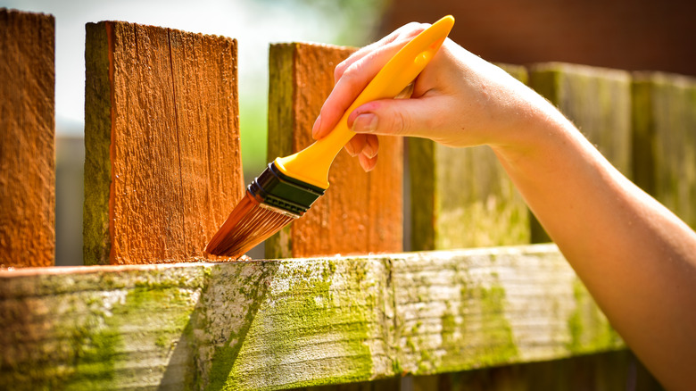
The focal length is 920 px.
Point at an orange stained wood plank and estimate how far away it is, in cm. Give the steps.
Position in the image: (159, 143)
Edge pixels: (152, 262), (164, 29)
Size in the image = √((164 - 152)² + (262 - 29)²) = 233 px
Actual size ≈ 14.9 cm
Depth = focal length · actual size / size in the image = 920 · 14.9 / 233 = 58.8 cm
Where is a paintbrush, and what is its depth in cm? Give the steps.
Position in the image: (318, 157)
Edge pixels: (219, 253), (453, 18)
Size in the image = √((453 - 219)² + (253 - 18)²) = 332 px
Actual size ≈ 20.6 cm
Depth = focal length · actual size / size in the image = 920 · 20.6 / 332 = 57.1 cm
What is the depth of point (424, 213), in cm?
75.3
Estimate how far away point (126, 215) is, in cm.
57.2
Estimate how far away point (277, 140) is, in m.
0.671
